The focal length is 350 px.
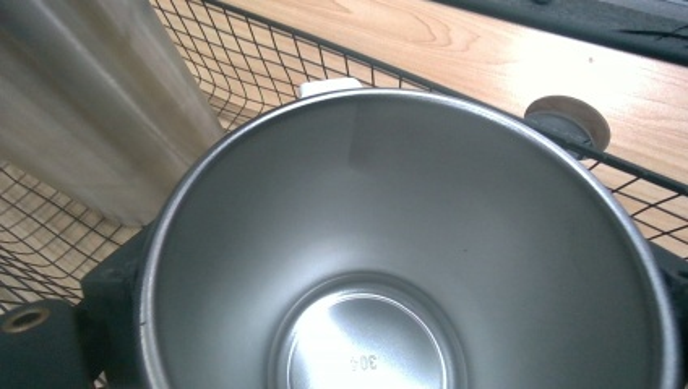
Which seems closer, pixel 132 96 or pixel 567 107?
pixel 132 96

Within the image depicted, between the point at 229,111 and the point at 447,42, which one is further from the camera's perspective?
the point at 447,42

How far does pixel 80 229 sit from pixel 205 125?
9.7 centimetres

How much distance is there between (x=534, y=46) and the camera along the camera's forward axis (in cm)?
25.3

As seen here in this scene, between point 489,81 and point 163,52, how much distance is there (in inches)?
7.87

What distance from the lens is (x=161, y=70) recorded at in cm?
14.7

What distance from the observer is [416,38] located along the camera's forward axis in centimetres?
26.4

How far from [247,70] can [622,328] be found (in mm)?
235

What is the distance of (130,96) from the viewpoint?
140 millimetres

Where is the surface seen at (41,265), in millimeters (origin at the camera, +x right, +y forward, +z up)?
(-164, 190, -39)

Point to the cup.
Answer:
(390, 243)

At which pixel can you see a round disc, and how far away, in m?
(568, 115), 0.225 m

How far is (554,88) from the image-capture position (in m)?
0.235

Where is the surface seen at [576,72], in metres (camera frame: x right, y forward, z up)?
(0.160, 0.240, 0.084)

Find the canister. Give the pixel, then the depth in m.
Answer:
(106,104), 0.134 m

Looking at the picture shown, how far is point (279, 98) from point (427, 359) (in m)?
0.185

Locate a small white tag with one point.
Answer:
[328,86]

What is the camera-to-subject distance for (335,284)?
0.124 metres

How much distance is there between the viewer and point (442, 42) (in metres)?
0.261

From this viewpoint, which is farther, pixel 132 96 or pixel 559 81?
pixel 559 81

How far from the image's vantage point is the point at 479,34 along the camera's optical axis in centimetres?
26.2
